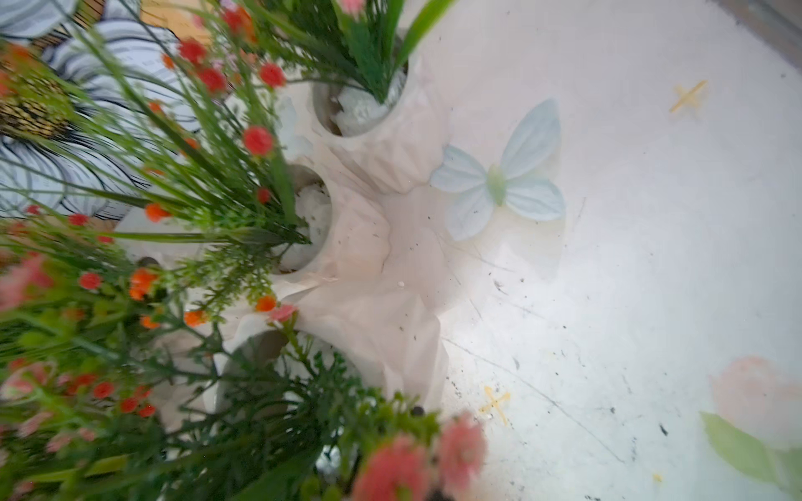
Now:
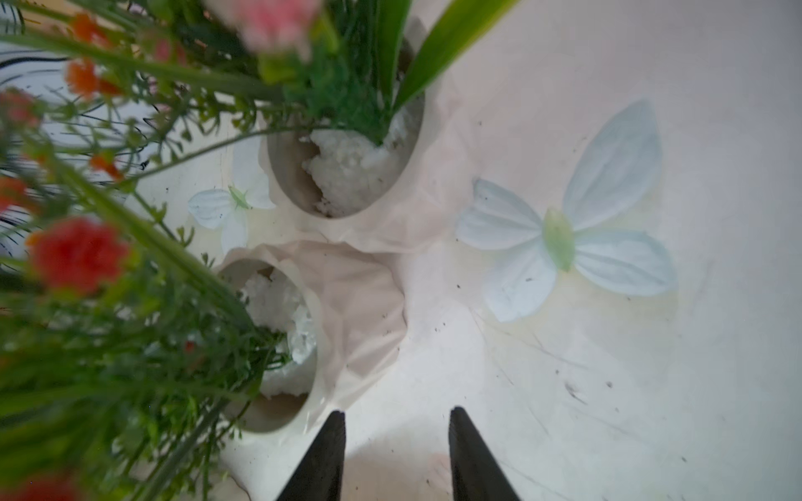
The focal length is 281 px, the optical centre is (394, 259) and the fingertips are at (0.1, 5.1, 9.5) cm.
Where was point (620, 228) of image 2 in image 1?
[533, 177]
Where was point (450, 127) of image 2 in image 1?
[421, 87]
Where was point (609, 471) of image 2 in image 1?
[519, 340]
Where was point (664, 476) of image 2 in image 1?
[552, 340]
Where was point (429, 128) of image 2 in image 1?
[409, 86]
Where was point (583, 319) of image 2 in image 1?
[508, 237]
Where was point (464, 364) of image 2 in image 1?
[429, 272]
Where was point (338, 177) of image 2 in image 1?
[354, 123]
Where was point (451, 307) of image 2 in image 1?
[422, 232]
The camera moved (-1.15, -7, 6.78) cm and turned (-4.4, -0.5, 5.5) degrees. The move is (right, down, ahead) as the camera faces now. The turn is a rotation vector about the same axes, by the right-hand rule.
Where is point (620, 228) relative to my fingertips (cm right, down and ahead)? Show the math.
Same point in image 1: (533, 177)
Lens distortion: small
Without the rotation = (533, 177) rotated by (4.4, 0.5, -5.5) degrees = (530, 139)
Shift in x = 530 - 620 = -90 px
Pixels from centre = 530 - 394 = 136 px
Depth = (focal length * move right - pixels from centre * move ahead) / shift = (281 * (-1.15) - 136 * 6.78) / (-90) = (-323.15 - 922.08) / (-90) = -1245.23 / (-90) = 13.8 cm
Right of the camera = (x - centre x) * depth / focal length = (620 - 394) * 13.8 / 281 = 11.1 cm
Down from the camera = (y - centre y) * depth / focal length = (228 - 259) * 13.8 / 281 = -1.5 cm
Offset = (right, down, depth) - fingertips = (11.1, -1.5, 13.8) - (0.1, 5.1, 9.5) = (11.0, -6.6, 4.3) cm
If I closed now, would that point be between the fingertips? no
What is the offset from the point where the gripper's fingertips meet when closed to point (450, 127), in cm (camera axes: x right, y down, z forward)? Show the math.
Same point in image 1: (421, 87)
Lens distortion: small, but non-square pixels can throw off triangulation
Depth by eye: about 10.0 cm
Right of the camera: about 2.0 cm
Down from the camera: about -4.4 cm
Offset = (right, down, depth) - fingertips = (2.0, -4.4, 10.0) - (0.1, 5.1, 9.5) = (1.9, -9.5, 0.5) cm
If I closed now, would that point be between the fingertips? no
